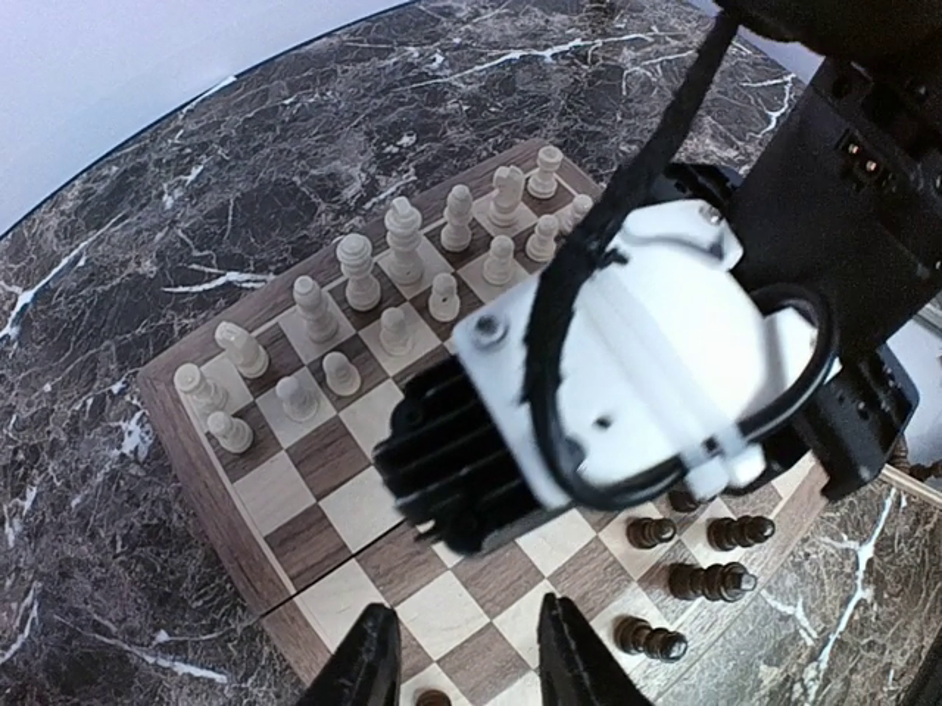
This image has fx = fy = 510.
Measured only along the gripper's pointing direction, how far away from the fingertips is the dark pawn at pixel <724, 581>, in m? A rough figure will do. 0.05
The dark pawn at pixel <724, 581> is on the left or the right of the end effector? right
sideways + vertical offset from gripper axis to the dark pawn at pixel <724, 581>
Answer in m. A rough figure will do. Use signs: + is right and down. (0.10, 0.06)
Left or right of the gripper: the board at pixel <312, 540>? left
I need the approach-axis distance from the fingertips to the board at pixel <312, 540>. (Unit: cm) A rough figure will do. 9
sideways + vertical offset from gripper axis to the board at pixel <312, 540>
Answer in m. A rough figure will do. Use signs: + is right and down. (-0.07, 0.07)
